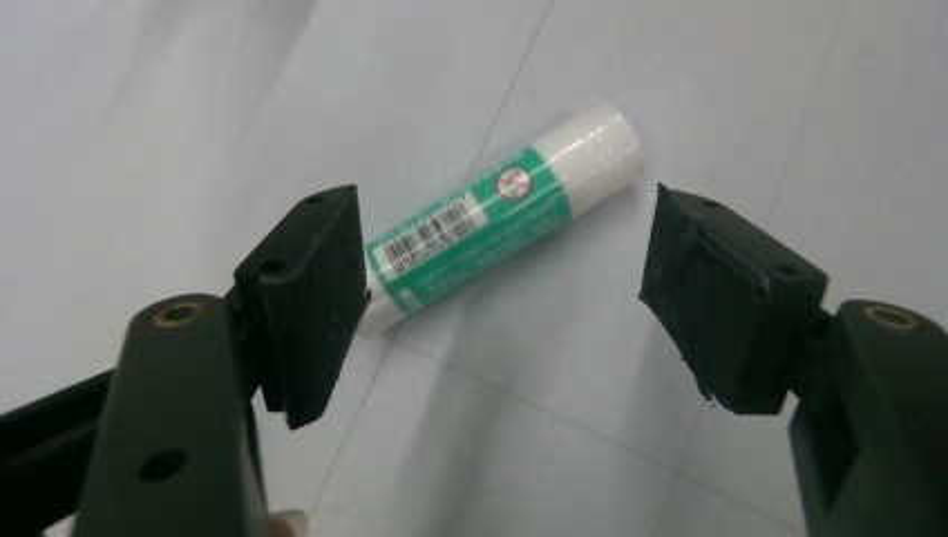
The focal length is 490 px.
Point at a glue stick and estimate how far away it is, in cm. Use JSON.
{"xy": [580, 162], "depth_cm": 13.4}
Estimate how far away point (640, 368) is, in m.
0.143
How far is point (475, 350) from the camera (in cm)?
15.2
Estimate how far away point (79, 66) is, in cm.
20.0
